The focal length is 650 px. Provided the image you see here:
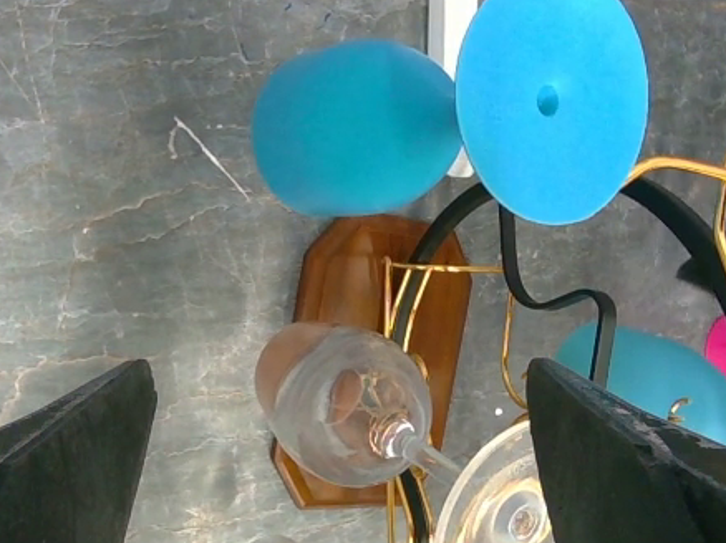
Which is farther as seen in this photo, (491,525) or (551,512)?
(491,525)

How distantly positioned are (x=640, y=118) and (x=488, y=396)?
359 millimetres

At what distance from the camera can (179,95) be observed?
393mm

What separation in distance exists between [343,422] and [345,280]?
8.01 inches

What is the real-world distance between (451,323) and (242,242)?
0.171m

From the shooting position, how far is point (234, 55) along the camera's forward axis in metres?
0.405

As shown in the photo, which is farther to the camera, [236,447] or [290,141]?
[236,447]

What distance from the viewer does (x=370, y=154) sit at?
0.835 feet

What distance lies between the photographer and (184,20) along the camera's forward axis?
38.9 centimetres

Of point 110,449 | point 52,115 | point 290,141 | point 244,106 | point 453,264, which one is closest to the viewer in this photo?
point 110,449

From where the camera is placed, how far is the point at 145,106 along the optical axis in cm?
38.4

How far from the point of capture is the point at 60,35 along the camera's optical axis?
359mm

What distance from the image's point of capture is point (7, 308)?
0.362m

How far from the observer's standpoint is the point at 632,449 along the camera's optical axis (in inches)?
3.68

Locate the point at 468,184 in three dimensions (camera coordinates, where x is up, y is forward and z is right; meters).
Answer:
(0.066, 0.498, 0.080)

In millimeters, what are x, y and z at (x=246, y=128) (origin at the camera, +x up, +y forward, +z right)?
(91, 413, -75)

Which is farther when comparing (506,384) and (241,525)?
(506,384)

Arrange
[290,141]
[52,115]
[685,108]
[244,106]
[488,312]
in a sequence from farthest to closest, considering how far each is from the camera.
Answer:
1. [685,108]
2. [488,312]
3. [244,106]
4. [52,115]
5. [290,141]

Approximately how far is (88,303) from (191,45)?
16.8 cm

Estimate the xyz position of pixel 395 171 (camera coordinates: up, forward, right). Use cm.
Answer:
(3.9, 25.7, 1.3)

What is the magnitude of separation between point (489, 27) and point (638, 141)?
2.53 inches

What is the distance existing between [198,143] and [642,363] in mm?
300

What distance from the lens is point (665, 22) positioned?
0.572 meters
